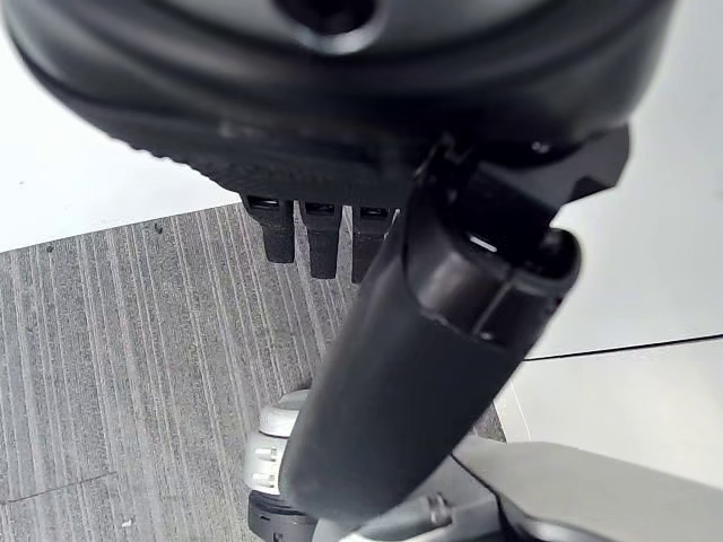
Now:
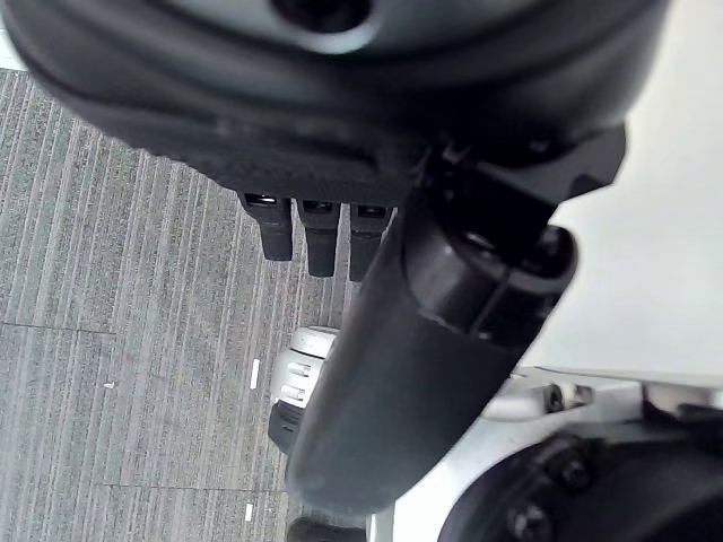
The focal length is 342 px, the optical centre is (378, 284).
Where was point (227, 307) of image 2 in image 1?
[211, 405]
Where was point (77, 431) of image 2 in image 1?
out of view
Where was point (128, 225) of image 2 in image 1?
[94, 365]
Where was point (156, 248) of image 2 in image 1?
[126, 376]
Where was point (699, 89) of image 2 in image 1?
hidden
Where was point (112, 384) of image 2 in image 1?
[129, 521]
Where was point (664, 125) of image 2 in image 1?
hidden
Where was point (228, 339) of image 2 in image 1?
[223, 435]
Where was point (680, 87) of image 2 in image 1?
hidden
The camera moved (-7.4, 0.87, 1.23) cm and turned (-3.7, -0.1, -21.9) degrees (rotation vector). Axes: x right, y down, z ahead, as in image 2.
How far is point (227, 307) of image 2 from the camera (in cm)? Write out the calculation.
In image 1: (211, 405)
Lens distortion: small
Corrected for the turn = (211, 405) rotated by (3.7, 0.1, 21.9) degrees = (186, 312)
Parallax in x = 186 - 227 = -41 px
Pixels from centre = 186 - 378 = -192 px
Depth = (focal length * move right - pixels from centre * move ahead) / parallax = (342 * (-7.4) - (-192) * 1.23) / (-41) = (-2530.8 - (-236.16)) / (-41) = -2294.64 / (-41) = 56.0 cm
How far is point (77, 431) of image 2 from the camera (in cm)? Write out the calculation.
In image 1: out of view, so can't triangulate
Depth ≈ 51.1 cm
